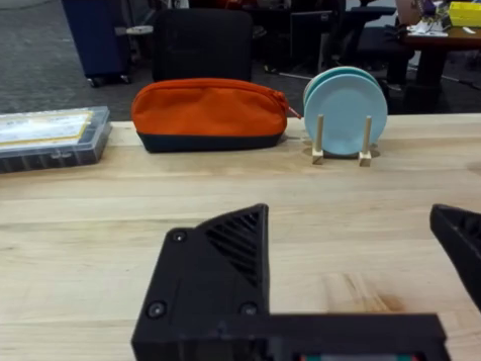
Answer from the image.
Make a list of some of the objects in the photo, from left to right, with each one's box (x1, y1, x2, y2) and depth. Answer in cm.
orange pencil case: [131, 78, 289, 153]; 54.9 cm
black office chair: [153, 8, 253, 81]; 141.5 cm
light blue plate: [303, 67, 380, 105]; 52.7 cm
light blue plate: [304, 74, 387, 155]; 50.7 cm

